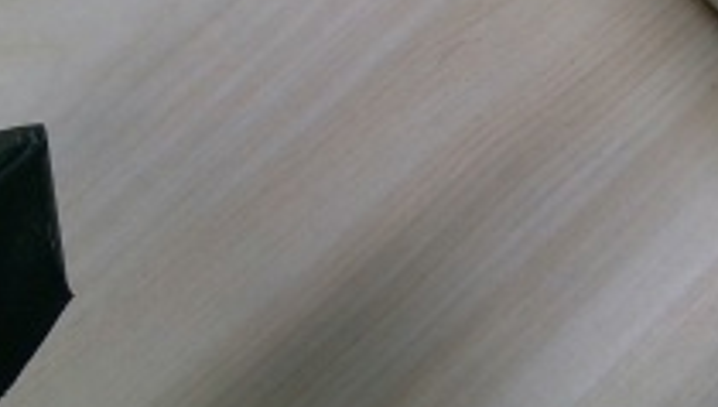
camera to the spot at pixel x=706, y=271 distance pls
Around 16.1 cm
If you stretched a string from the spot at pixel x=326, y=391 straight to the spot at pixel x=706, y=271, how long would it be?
Around 8.5 cm
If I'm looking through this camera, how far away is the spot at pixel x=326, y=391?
Around 15.1 cm
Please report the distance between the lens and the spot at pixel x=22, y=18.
Around 16.0 cm
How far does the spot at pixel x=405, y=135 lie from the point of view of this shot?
Around 16.1 cm
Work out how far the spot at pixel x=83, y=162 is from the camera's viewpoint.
Around 15.6 cm
